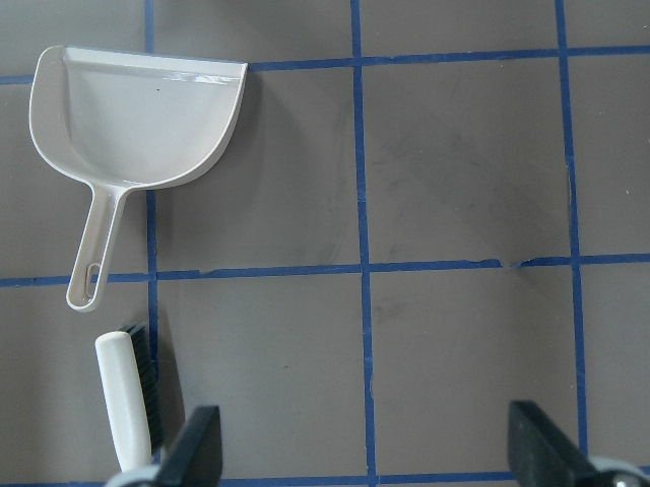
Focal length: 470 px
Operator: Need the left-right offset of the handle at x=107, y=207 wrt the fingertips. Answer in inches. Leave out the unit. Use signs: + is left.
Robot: 10
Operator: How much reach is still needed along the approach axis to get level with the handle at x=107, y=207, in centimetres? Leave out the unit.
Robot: 35
